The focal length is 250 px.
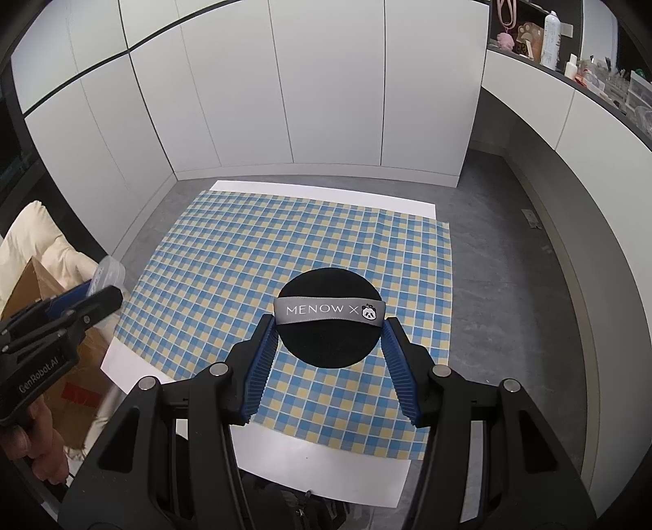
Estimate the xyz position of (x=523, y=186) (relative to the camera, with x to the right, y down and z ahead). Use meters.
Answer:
(1.294, -0.458, 1.223)

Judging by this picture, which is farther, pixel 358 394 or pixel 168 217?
pixel 168 217

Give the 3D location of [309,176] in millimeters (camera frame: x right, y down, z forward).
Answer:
(-96, -449, 1353)

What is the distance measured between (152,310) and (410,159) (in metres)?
1.234

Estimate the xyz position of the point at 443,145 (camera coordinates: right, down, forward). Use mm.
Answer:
(572, -545, 1053)

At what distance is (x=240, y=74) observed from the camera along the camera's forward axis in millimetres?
902

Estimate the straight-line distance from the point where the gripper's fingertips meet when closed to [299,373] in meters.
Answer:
0.218

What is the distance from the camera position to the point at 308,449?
24.4 cm

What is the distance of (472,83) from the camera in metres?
0.755

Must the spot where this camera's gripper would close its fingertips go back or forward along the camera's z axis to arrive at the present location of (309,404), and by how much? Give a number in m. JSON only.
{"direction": "forward", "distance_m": 0.152}

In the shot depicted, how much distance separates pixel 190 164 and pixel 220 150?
0.282 m

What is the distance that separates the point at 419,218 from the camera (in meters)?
0.467

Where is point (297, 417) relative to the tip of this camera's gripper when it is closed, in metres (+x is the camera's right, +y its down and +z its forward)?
(-0.039, 0.168, 0.142)

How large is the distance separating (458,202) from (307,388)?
47.72 inches

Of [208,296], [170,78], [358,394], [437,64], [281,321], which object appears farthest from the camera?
[170,78]

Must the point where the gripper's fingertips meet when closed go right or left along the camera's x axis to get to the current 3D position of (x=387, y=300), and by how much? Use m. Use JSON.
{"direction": "right", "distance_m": 0.091}

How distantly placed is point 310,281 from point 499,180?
66.21 inches

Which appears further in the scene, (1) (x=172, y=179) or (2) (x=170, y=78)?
(1) (x=172, y=179)

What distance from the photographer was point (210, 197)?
562 millimetres

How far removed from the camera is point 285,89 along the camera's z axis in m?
0.956

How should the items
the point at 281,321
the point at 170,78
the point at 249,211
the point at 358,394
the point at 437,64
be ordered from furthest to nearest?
the point at 170,78 > the point at 437,64 > the point at 249,211 > the point at 358,394 > the point at 281,321

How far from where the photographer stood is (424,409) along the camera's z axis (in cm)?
6.0

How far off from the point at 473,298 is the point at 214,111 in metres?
1.506

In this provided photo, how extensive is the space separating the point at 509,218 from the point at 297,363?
4.335 ft

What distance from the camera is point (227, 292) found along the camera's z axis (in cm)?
39.3

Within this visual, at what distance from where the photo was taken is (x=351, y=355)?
0.118 metres

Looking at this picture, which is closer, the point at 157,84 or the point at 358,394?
the point at 358,394
